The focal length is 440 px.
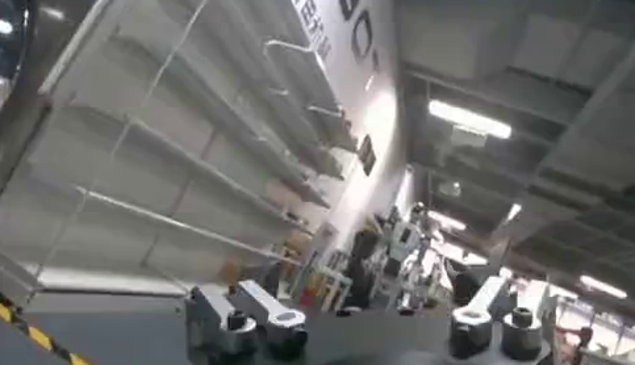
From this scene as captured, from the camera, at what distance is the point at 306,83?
10.447ft

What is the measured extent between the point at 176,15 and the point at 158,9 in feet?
0.360

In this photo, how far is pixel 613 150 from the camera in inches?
185.04

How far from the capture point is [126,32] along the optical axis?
1.803m

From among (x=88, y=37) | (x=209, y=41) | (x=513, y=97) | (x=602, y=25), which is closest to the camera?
(x=88, y=37)

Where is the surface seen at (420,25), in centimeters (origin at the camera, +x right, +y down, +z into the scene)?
(114.8, -175.2, 473.6)

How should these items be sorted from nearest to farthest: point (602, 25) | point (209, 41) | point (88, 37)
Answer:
point (88, 37) → point (209, 41) → point (602, 25)

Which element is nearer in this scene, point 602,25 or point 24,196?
point 24,196

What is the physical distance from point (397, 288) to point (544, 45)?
2.997 m

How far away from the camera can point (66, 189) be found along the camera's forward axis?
1.880 meters

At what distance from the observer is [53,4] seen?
0.740 meters

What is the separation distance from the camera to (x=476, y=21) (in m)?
4.243

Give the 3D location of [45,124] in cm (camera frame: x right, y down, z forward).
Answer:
(-100.8, -21.8, 167.1)

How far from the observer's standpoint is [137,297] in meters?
2.174

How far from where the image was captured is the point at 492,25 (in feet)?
13.928

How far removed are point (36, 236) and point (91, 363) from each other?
0.690 metres

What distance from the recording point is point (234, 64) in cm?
251.9

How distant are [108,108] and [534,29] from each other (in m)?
4.079

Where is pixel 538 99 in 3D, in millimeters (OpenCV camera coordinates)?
(2722, -1025, 5140)

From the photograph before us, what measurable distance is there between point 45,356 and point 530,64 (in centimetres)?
506.8

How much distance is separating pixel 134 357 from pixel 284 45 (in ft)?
6.112

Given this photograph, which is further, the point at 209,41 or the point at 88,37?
the point at 209,41

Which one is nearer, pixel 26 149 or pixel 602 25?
pixel 26 149
